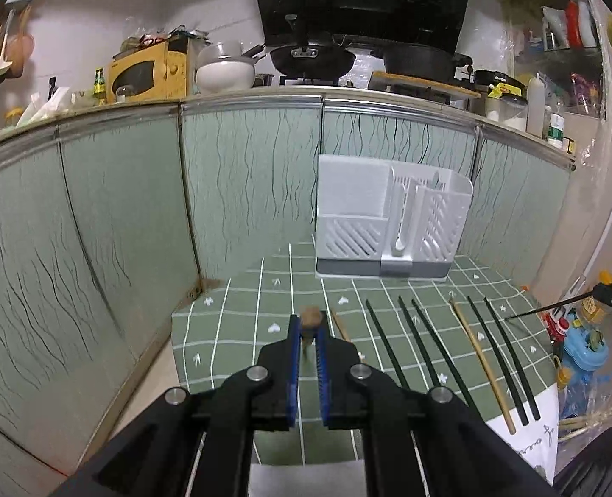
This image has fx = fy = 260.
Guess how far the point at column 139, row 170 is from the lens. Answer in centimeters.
about 58.1 centimeters
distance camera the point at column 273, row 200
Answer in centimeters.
about 79.0 centimeters
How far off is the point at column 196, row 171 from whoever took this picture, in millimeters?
about 777 millimeters
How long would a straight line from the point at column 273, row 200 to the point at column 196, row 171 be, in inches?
about 11.0 inches
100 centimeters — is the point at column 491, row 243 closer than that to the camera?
yes
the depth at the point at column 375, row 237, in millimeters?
about 382 millimeters
